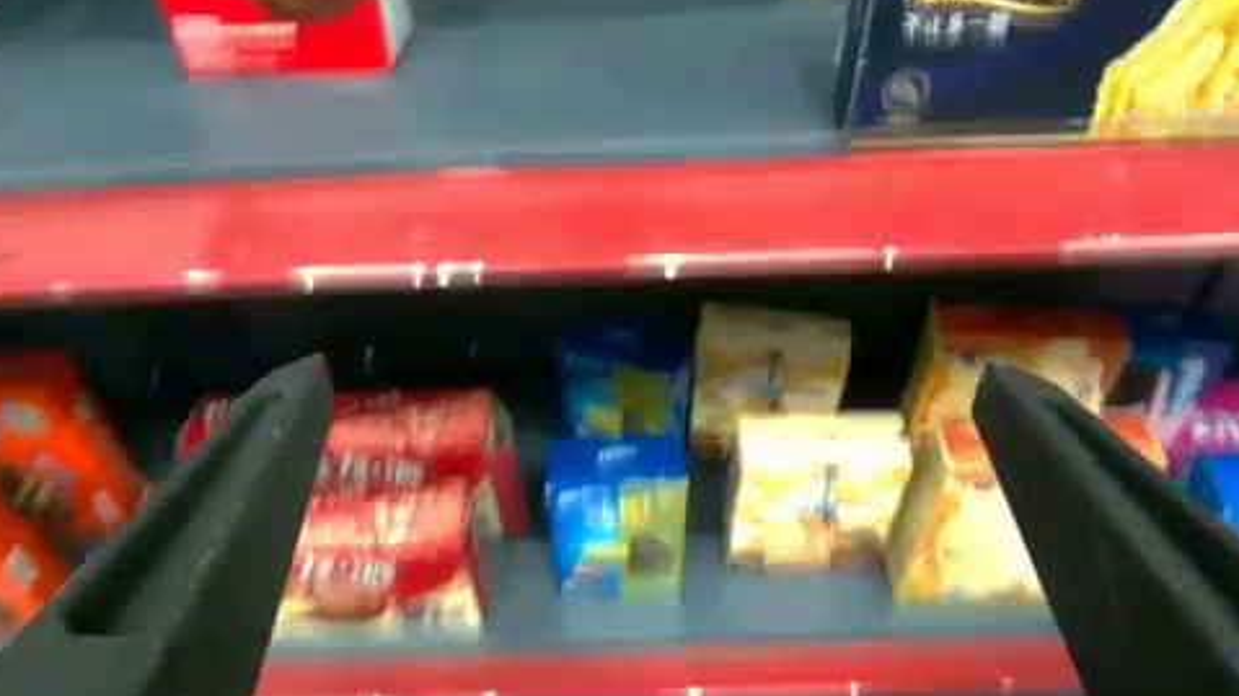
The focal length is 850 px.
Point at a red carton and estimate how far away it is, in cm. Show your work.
Location: (278, 6)
Edges: (164, 7), (407, 7)
Size in the image = 407 − 164 = 243 px
Real size ≈ 9.6 cm
Depth = focal length × real size / size in the image = 850 × 9.6 / 243 = 33.6 cm
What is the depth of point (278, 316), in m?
0.706
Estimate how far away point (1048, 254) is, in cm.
32.5
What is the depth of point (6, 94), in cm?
35.3
